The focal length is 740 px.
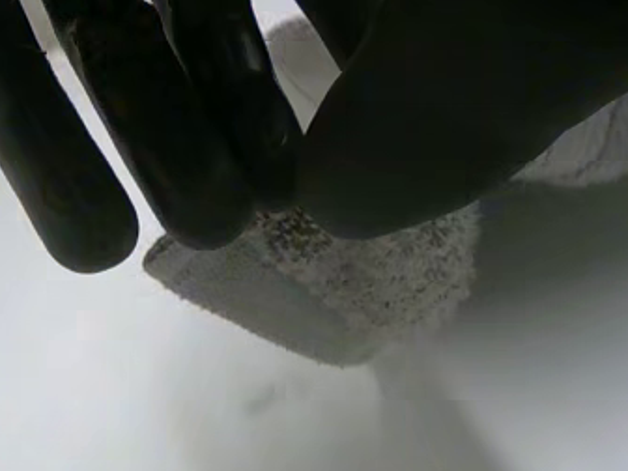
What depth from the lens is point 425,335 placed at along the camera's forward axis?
0.277m

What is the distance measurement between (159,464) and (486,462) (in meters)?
0.139

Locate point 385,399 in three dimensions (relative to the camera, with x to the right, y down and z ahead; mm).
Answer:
(26, 60, 267)

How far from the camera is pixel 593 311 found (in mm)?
251

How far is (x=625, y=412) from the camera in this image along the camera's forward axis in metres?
0.222

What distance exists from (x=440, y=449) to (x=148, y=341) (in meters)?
0.171

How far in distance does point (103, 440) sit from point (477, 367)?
0.174 m

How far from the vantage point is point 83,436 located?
33.4 cm

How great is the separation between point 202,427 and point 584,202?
177 millimetres

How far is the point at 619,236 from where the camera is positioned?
26.6 cm

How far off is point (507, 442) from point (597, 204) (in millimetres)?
101

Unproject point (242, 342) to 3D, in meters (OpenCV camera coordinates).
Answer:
(-0.032, 0.048, 0.327)

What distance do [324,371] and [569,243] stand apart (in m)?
0.105

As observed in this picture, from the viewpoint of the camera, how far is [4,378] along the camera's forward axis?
0.398 meters

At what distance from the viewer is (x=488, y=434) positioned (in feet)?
0.780

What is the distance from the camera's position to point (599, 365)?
0.776 ft

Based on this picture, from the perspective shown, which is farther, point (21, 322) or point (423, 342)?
point (21, 322)

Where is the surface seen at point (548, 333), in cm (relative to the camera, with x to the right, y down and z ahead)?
(8.0, 3.4, 25.3)

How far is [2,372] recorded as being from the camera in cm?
40.2
